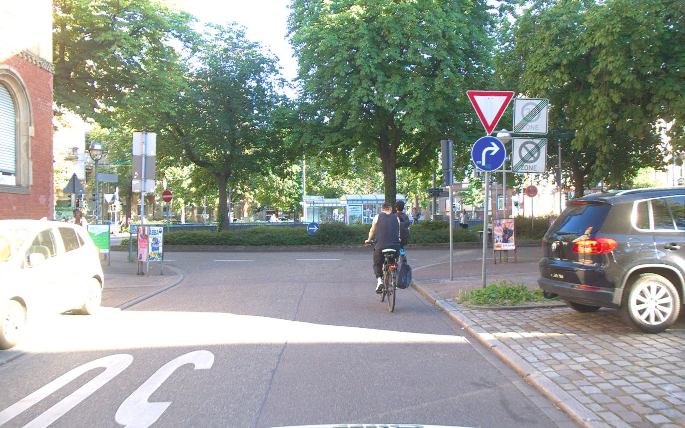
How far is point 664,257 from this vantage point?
6.79 meters

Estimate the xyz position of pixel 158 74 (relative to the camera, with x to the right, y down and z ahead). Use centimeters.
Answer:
(-627, -429, 1907)

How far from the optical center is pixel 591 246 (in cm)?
704

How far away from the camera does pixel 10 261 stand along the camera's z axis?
7.15 metres

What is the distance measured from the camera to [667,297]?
6.85m

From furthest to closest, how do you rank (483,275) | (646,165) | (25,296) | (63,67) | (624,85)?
(646,165) > (63,67) > (624,85) > (483,275) > (25,296)

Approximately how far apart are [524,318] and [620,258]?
1668 mm

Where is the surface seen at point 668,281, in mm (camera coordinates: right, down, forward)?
(3800, 801, 6845)

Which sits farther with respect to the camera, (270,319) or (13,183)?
(13,183)

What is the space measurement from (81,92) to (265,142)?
515 inches

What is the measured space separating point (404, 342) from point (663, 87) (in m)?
14.9

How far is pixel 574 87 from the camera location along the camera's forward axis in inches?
839

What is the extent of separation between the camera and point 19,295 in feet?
23.2

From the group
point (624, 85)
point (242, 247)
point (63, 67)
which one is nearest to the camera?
point (624, 85)

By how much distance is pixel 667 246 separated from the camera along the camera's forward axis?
22.5 ft

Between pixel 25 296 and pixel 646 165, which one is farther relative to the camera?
pixel 646 165

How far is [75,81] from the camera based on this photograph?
19.0 metres

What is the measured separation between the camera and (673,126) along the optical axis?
1752cm

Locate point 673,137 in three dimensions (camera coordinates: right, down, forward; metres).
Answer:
(9.94, -2.13, 17.63)

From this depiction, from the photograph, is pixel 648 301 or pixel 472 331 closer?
pixel 648 301

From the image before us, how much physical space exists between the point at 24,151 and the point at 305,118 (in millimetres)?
13260

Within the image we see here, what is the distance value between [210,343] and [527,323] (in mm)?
4143

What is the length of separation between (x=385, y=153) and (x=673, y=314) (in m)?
22.7
